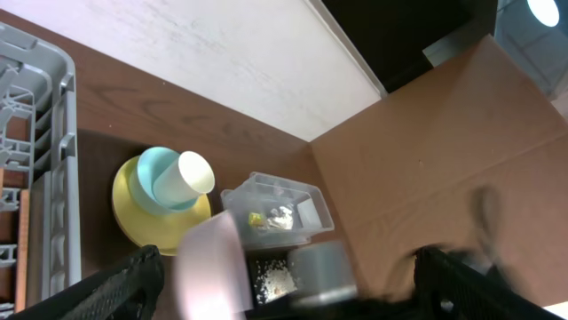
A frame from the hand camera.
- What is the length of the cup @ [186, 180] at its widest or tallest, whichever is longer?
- That's around 10.2 cm.
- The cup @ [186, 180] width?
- It's about 6.5 cm across.
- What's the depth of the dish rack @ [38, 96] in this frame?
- I'd estimate 39.6 cm.
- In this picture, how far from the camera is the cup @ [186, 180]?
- 45.1 cm or so.
